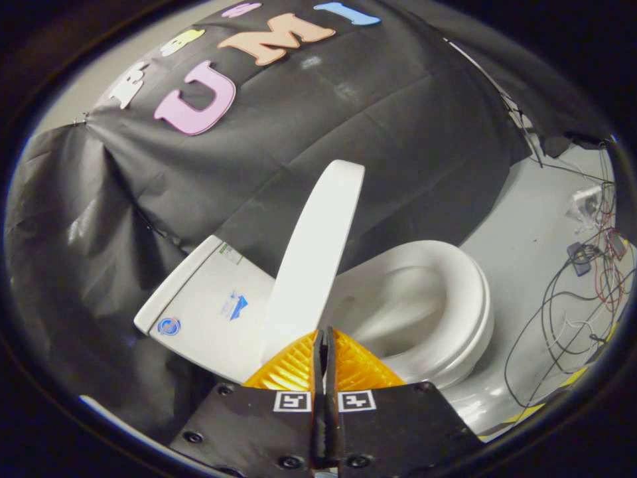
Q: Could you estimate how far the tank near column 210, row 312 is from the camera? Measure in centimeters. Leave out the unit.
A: 37.2
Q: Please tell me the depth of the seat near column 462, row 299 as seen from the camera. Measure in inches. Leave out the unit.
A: 8.4
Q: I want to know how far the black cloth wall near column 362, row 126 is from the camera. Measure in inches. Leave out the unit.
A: 22.4
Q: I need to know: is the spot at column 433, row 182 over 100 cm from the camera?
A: No
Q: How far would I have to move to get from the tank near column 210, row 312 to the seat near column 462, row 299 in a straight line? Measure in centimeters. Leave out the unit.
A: 43.1
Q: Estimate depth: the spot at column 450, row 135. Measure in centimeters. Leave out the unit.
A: 55.3
